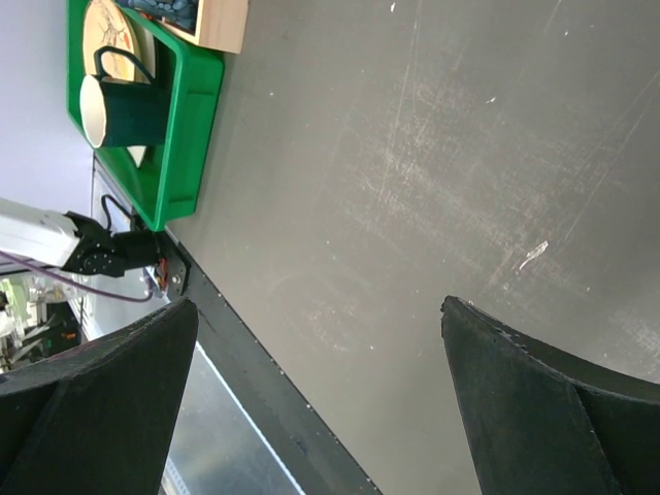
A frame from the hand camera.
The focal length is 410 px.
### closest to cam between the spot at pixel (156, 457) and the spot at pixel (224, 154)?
the spot at pixel (156, 457)

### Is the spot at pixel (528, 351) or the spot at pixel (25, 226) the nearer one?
the spot at pixel (528, 351)

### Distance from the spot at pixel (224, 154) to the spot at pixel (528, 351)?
around 46.8 cm

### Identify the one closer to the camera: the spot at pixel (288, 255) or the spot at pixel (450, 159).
the spot at pixel (450, 159)

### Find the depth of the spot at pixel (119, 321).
around 89.8 cm

